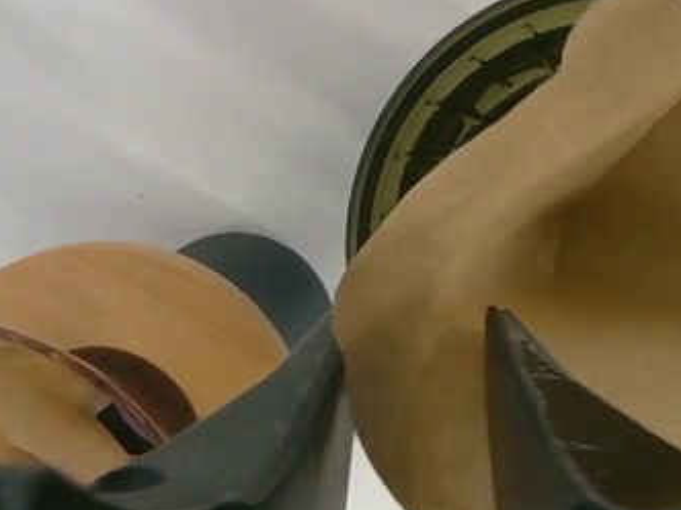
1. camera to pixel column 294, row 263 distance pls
roughly 37.1 centimetres
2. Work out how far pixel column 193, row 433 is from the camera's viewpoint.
roughly 9.3 centimetres
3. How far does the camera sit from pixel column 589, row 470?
roughly 7.5 centimetres
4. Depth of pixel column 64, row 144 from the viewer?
roughly 38.3 centimetres
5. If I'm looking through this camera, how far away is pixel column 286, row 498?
roughly 7.7 centimetres
